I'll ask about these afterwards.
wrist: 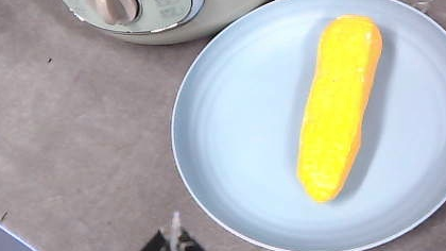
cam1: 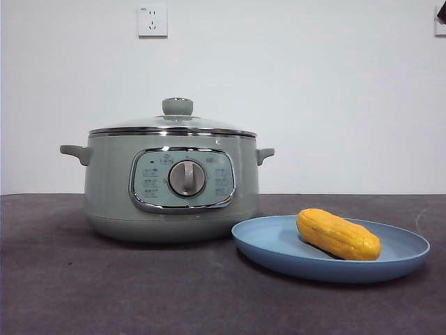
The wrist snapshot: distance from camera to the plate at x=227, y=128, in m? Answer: Depth: 0.366m.
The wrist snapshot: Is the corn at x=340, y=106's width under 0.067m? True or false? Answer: true
